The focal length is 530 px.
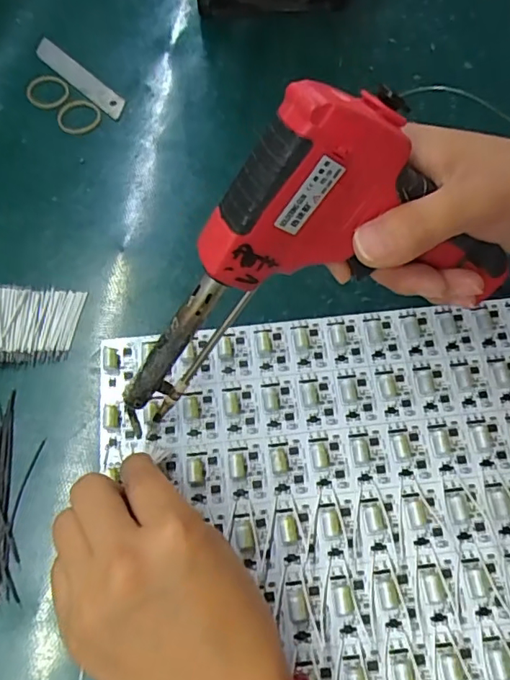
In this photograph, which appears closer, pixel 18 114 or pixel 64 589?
pixel 64 589

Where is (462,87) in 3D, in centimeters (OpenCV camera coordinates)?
(15.9, -19.3, 40.6)

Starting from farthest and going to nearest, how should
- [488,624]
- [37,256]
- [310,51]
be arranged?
1. [310,51]
2. [37,256]
3. [488,624]

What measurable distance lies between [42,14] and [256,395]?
0.363 metres

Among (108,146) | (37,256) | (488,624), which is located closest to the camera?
(488,624)

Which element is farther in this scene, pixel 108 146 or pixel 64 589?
pixel 108 146

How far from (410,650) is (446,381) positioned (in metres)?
0.142

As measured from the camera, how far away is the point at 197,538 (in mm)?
209

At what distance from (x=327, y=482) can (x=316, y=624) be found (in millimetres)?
68

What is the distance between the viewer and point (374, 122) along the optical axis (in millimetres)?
192

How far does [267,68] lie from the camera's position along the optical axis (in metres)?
0.408

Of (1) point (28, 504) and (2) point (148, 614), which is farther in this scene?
(1) point (28, 504)

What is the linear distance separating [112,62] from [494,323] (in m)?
0.339

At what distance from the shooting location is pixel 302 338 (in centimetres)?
31.2

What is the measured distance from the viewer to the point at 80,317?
0.326 meters

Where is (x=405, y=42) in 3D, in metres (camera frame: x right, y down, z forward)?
(0.121, -0.240, 0.427)

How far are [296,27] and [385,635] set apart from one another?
0.431 meters

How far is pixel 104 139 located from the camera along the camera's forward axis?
1.239ft

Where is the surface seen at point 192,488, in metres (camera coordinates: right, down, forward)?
(-0.033, 0.080, 0.285)

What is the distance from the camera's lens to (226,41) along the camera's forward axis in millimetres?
421

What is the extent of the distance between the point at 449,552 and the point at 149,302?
220 millimetres

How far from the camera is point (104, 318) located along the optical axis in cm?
32.6

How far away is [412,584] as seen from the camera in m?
0.267
